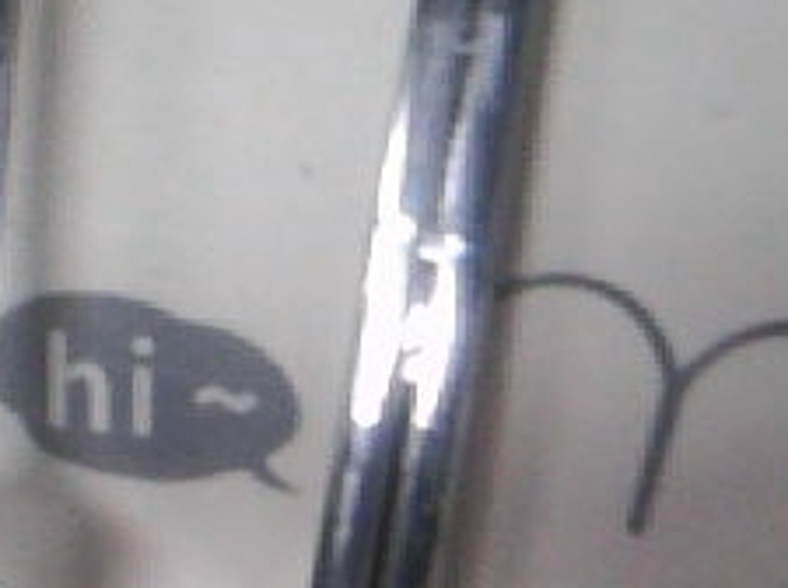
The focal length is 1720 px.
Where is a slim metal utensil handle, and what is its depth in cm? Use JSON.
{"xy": [450, 162], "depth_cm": 15.8}
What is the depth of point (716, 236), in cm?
15.7
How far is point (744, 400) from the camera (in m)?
0.160
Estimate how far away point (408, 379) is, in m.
0.164
